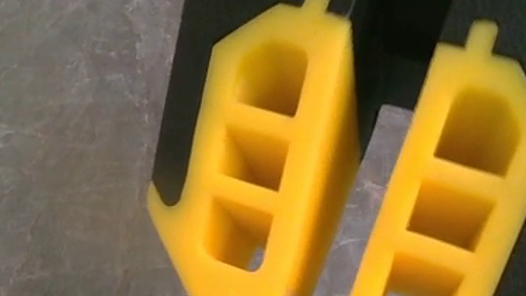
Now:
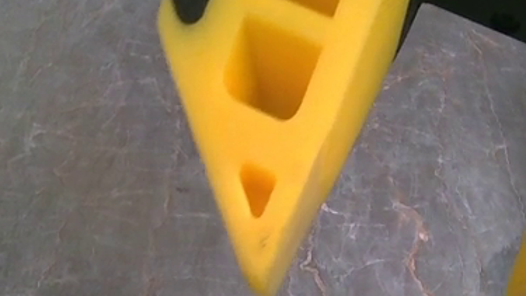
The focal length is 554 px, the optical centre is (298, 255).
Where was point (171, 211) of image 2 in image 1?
[142, 202]
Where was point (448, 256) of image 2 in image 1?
hidden
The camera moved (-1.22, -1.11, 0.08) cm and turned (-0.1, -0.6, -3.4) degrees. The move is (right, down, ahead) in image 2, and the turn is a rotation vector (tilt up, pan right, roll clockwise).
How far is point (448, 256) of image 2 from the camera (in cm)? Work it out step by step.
Same point in image 1: hidden, so can't triangulate
Estimated depth ≈ 34.9 cm
